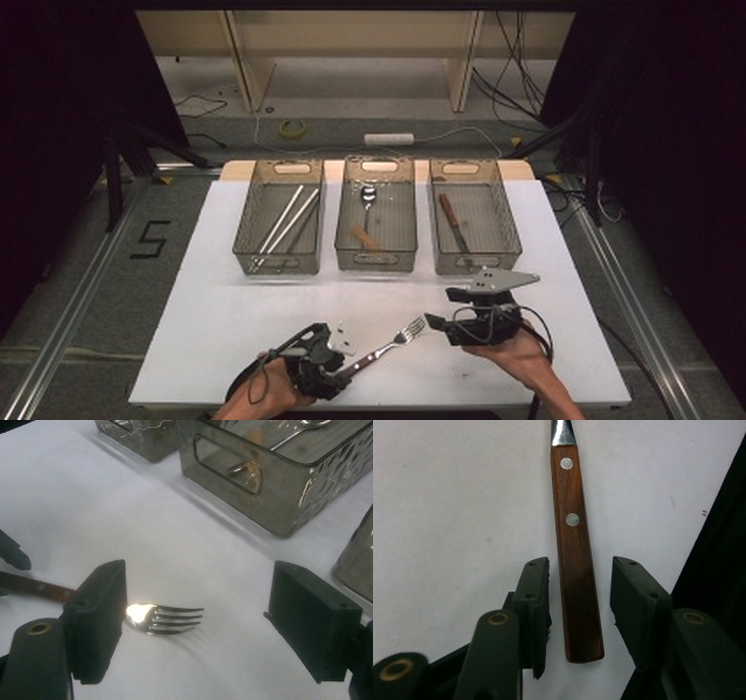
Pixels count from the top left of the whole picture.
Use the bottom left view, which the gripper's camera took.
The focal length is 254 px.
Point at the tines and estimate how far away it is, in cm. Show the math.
Pixel: (164, 618)
Edge pixels: (163, 633), (164, 606)
Size in pixels = sqrt((164 - 163)^2 + (633 - 606)^2) = 27 px
Physical size: about 2.2 cm
Depth = focal length * physical size / size in pixels = 254 * 2.2 / 27 = 20.7 cm
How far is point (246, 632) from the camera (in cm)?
18.3
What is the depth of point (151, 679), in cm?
17.2
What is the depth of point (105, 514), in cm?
27.6
